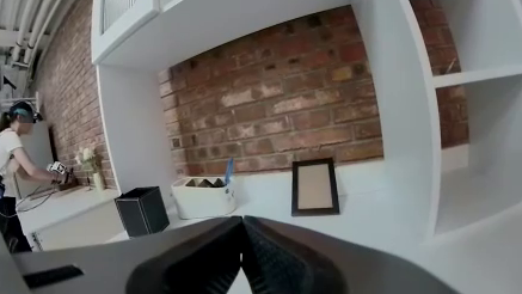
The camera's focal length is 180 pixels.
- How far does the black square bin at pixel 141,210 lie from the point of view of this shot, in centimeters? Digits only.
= 37.9
